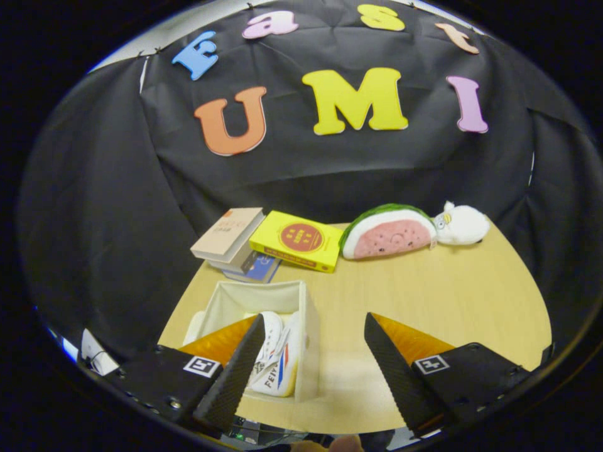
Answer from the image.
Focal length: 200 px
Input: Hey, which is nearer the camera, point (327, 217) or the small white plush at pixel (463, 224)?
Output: The small white plush at pixel (463, 224)
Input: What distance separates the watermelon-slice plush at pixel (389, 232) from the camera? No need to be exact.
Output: 51 cm
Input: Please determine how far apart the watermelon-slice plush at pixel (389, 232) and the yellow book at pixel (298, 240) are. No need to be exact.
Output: 26 cm
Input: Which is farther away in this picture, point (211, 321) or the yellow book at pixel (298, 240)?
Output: The yellow book at pixel (298, 240)
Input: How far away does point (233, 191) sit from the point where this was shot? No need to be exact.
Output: 90 cm
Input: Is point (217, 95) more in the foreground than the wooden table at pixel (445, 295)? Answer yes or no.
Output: No
